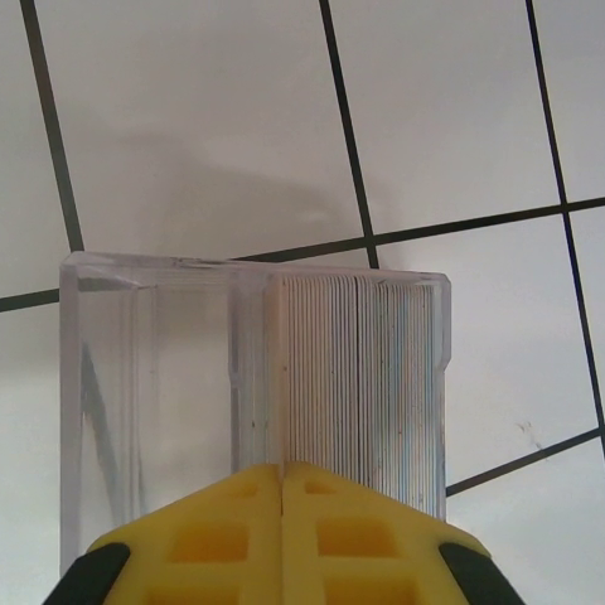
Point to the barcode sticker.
I don't see any barcode sticker in this image.
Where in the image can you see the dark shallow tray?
I can't see the dark shallow tray here.
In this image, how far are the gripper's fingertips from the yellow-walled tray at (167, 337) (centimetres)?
The camera can't see the yellow-walled tray from here.
